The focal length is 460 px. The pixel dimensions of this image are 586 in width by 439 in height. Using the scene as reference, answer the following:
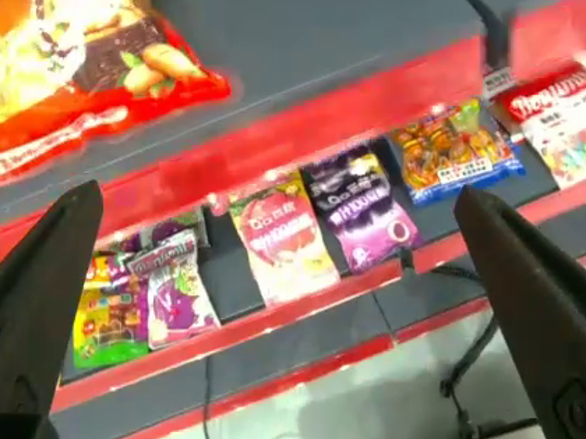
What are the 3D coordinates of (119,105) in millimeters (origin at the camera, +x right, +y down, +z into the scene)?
(-105, -69, 269)

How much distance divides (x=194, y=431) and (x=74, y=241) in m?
1.02

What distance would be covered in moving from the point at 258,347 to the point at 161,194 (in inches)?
30.71

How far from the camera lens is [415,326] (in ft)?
3.35

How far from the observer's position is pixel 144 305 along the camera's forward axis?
2.196ft

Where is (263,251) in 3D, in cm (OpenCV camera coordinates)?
(-4.4, 4.7, 66.3)

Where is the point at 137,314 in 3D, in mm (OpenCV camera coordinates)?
(-228, 139, 656)

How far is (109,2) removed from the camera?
0.24 meters

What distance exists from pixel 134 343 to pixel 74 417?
19.00 inches

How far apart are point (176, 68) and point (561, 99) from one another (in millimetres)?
626

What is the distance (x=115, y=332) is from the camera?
0.64 metres

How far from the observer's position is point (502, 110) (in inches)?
28.11

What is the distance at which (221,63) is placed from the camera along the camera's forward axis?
30.0cm

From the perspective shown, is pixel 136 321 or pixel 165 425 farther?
pixel 165 425

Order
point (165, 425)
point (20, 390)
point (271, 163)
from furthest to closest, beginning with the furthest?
point (165, 425) → point (271, 163) → point (20, 390)

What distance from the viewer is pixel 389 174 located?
0.70 metres

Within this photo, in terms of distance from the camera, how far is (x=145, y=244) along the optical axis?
0.69m

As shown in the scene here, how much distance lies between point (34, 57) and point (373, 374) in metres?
0.98

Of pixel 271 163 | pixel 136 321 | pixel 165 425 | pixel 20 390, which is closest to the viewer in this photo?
pixel 20 390

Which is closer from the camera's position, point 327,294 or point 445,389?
point 327,294

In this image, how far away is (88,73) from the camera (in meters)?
0.25

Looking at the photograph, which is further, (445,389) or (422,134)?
(445,389)

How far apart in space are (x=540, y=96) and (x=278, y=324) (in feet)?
1.64
